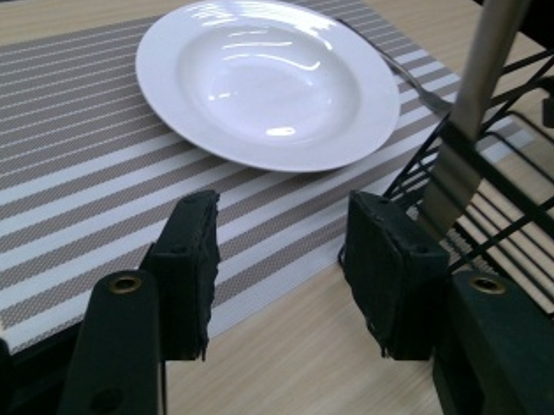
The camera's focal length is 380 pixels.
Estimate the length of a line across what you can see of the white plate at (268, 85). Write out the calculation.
Actual size ≈ 20.5 cm
Opposite edges: (137, 51), (396, 116)
Apparent size = sqrt((396 - 137)^2 + (116 - 51)^2) = 267 px
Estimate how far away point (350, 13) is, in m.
0.45
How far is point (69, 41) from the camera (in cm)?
33.8
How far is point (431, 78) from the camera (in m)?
0.40
